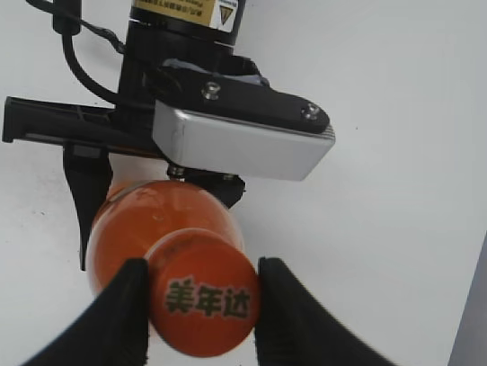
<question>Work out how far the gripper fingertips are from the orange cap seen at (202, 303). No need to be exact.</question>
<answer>17 mm</answer>
